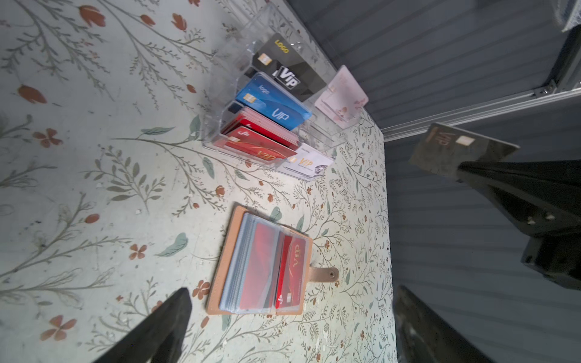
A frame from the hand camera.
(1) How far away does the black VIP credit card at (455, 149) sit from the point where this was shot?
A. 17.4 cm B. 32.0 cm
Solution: A
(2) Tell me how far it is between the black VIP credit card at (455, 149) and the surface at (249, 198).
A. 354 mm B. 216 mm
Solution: B
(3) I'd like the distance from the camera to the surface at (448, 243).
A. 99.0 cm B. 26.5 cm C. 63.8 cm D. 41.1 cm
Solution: C
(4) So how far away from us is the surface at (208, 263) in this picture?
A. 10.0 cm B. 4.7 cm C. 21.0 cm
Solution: C
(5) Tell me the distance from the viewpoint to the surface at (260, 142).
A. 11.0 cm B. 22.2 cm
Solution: B
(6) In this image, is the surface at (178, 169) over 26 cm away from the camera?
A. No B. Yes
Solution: A
